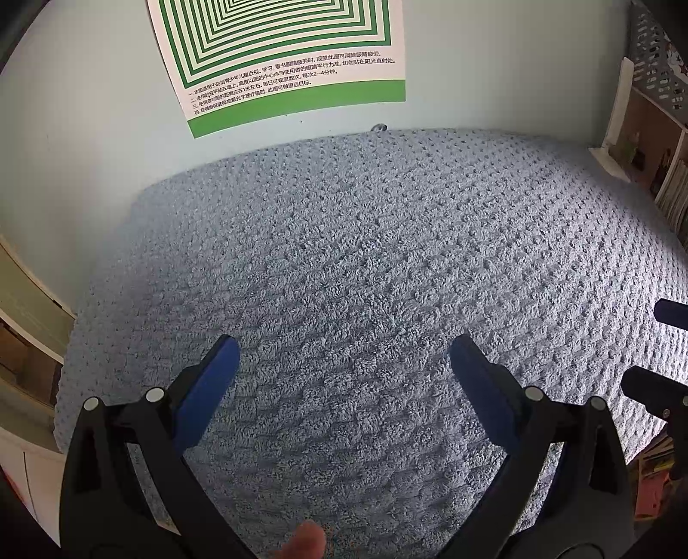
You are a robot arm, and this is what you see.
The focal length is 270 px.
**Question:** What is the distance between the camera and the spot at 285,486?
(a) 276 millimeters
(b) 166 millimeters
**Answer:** (b)

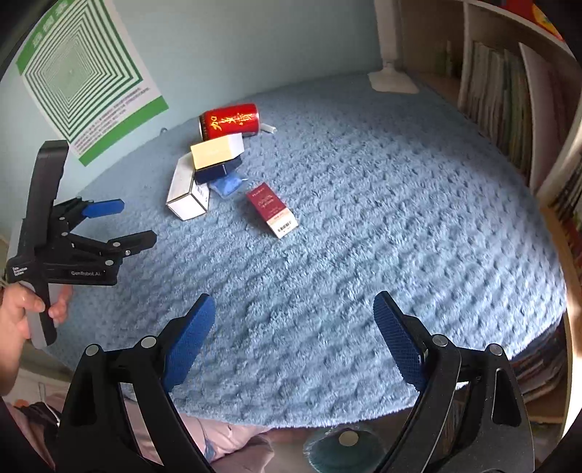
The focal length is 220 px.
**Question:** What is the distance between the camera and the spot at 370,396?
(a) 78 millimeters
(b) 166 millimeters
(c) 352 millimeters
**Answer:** (b)

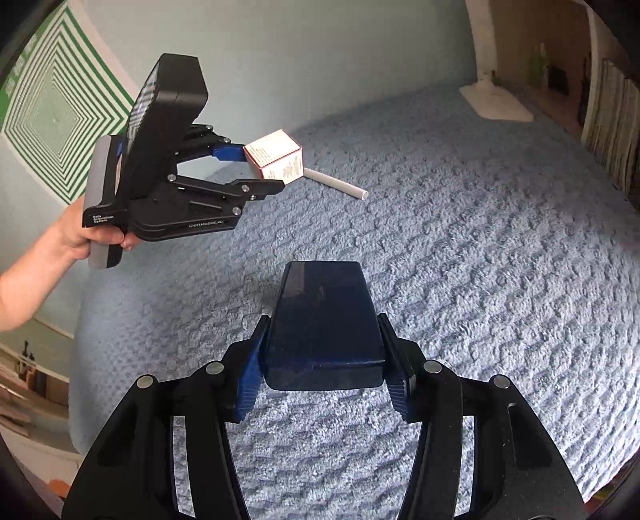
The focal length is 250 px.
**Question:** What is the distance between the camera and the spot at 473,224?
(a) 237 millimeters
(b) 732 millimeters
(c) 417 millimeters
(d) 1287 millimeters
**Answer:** (a)

